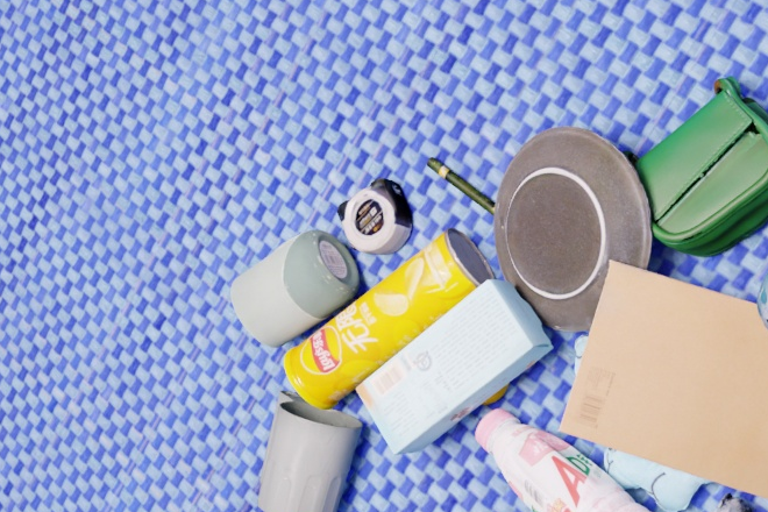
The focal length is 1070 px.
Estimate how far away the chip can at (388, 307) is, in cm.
101.5
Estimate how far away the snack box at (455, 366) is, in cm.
96.0
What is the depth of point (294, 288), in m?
1.02
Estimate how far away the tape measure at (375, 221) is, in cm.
104.5
